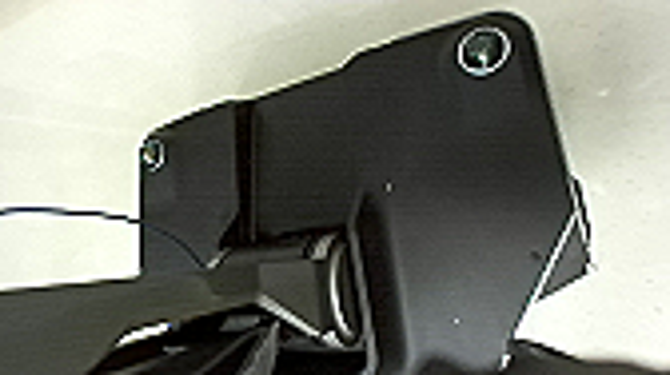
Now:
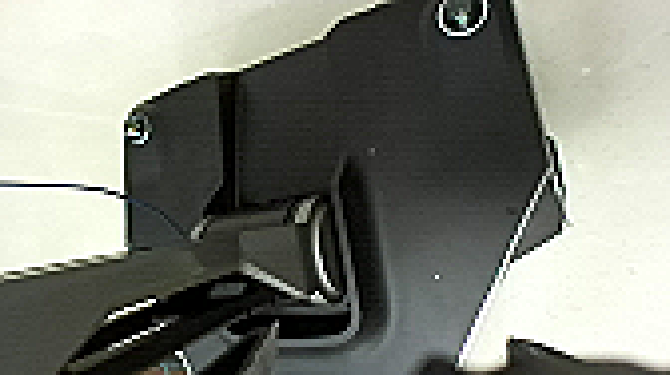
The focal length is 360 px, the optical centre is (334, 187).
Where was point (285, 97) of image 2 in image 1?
[301, 126]
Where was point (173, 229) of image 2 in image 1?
[189, 257]
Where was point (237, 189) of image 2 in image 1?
[253, 218]
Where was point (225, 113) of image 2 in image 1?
[241, 141]
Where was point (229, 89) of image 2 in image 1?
[245, 117]
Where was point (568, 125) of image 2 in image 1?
[590, 157]
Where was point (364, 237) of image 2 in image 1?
[381, 276]
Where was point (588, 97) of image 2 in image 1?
[610, 129]
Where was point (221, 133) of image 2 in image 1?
[237, 162]
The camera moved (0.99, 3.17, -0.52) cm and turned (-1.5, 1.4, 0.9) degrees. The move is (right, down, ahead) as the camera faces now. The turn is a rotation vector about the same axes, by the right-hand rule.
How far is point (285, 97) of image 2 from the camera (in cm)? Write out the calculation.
In image 1: (301, 126)
Lens distortion: small
Without the rotation = (301, 126) rotated by (1.5, -1.4, -0.9) degrees = (291, 117)
Parallax in y = 117 - 97 = 20 px
Pixels from centre = 117 - 187 = -70 px
Depth = (focal length · move down - pixels from centre · move ahead) / parallax = (360 · 3.17 - (-70) · (-0.52)) / 20 = (1141.2 - 36.4) / 20 = 1104.8 / 20 = 55.2 cm
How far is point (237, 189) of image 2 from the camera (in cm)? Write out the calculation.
In image 1: (253, 218)
Lens distortion: small
Without the rotation = (253, 218) rotated by (1.5, -1.4, -0.9) degrees = (244, 210)
Parallax in y = 210 - 189 = 21 px
Pixels from centre = 210 - 187 = 23 px
Depth = (focal length · move down - pixels from centre · move ahead) / parallax = (360 · 3.17 - 23 · (-0.52)) / 21 = (1141.2 - (-11.96)) / 21 = 1153.16 / 21 = 54.9 cm
